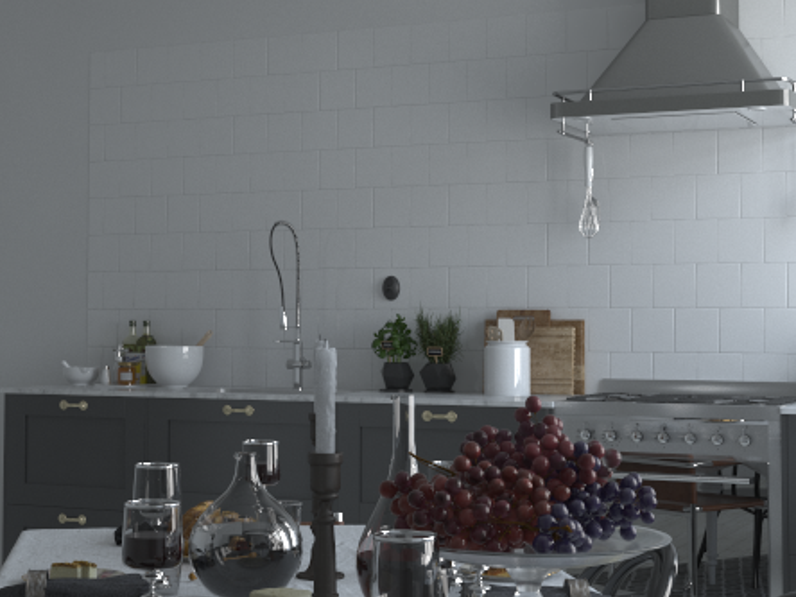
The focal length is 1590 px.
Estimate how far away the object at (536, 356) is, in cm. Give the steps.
Endpoints: (483, 360), (576, 360)
Physical size ≈ 36.0 cm
Apparent size = 576 - 483 = 93 px
Depth = focal length * physical size / apparent size = 1590 * 36.0 / 93 = 615.5 cm
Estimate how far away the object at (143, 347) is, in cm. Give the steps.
Endpoints: (145, 318), (145, 383)
Physical size ≈ 28.3 cm
Apparent size = 383 - 318 = 65 px
Depth = focal length * physical size / apparent size = 1590 * 28.3 / 65 = 692.3 cm
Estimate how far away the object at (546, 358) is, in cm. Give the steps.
Endpoints: (485, 340), (585, 340)
Physical size ≈ 39.1 cm
Apparent size = 585 - 485 = 100 px
Depth = focal length * physical size / apparent size = 1590 * 39.1 / 100 = 621.7 cm
